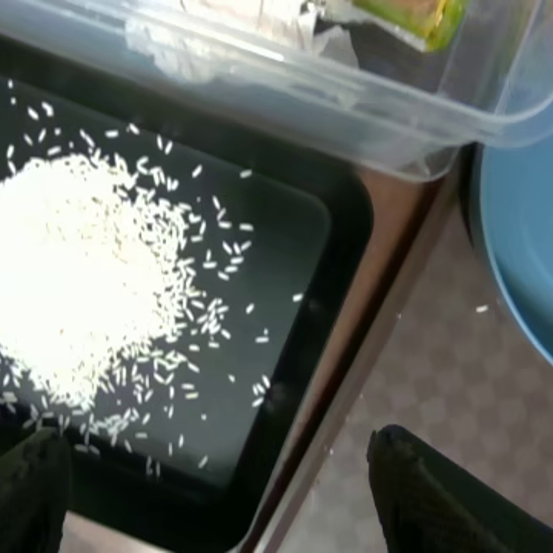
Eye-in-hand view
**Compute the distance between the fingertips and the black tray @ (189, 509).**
The gap is 18.3 centimeters.

